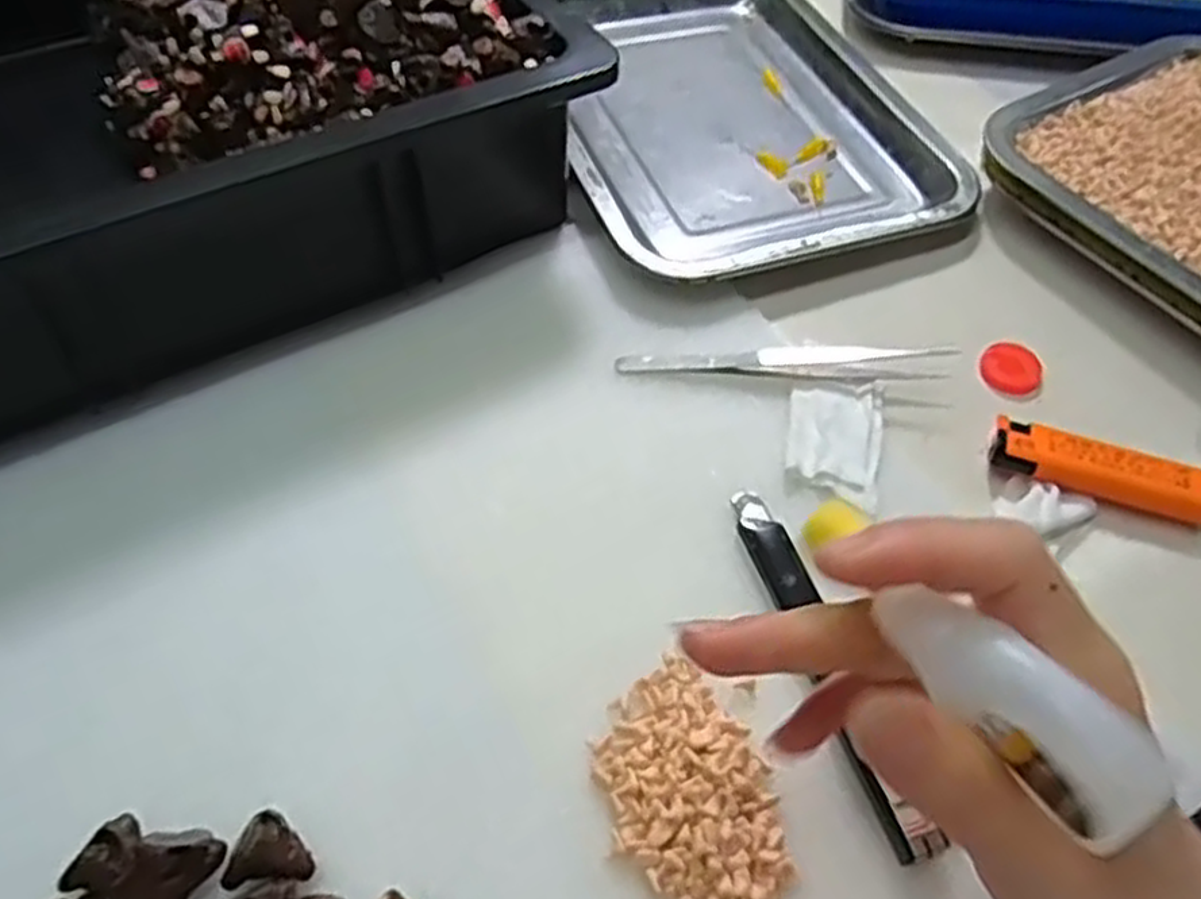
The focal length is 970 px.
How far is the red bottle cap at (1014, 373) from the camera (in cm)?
41.5
